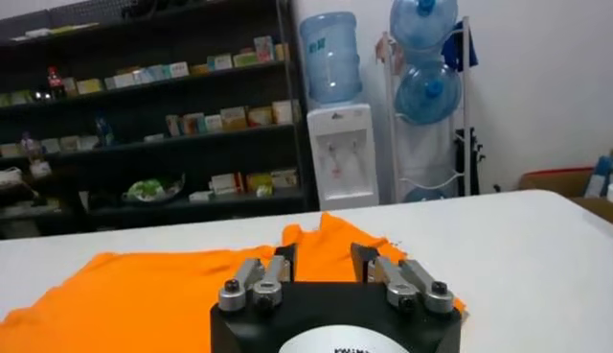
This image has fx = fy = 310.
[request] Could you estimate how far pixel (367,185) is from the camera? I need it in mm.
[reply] About 1550 mm.
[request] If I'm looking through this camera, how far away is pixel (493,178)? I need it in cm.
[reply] It's 182.5 cm away.
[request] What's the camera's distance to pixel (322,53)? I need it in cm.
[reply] I'd say 142.8 cm.
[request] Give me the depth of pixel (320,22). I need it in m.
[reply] Around 1.393 m.
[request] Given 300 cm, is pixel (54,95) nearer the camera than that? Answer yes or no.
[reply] yes
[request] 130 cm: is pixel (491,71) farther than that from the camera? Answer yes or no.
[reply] yes
